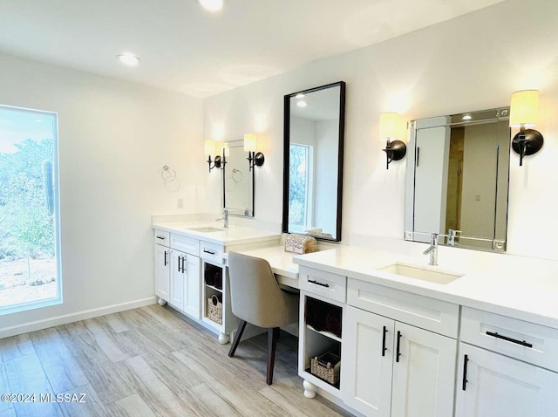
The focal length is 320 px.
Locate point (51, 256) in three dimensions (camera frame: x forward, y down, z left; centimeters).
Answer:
(314, 47, 222)

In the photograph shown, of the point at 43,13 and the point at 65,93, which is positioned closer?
the point at 43,13

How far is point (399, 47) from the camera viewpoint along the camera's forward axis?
2.21m

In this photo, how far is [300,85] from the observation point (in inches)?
112

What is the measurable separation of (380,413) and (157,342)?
1.94m

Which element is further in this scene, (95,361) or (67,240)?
(67,240)

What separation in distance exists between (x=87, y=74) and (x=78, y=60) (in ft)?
1.12

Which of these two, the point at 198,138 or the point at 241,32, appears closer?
the point at 241,32

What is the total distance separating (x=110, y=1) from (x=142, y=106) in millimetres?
1736

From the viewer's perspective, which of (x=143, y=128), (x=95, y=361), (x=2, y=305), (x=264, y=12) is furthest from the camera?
(x=143, y=128)

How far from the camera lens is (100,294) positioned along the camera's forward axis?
3.34 metres

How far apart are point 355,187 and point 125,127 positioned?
8.18ft

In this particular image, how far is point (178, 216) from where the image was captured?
12.6 feet

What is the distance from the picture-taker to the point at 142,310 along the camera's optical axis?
351cm

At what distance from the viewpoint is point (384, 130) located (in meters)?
2.17

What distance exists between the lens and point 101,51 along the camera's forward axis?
259 centimetres

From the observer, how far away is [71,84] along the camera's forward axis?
3059mm

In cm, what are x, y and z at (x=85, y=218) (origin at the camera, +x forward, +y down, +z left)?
(322, 10, 193)

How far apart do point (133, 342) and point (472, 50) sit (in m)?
3.29

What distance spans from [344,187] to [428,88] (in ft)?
2.91

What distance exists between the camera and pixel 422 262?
2.02 metres

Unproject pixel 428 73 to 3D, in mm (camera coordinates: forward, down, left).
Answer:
(2084, -870, -966)

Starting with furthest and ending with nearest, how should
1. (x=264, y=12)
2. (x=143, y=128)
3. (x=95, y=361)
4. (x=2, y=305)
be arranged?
(x=143, y=128) → (x=2, y=305) → (x=95, y=361) → (x=264, y=12)
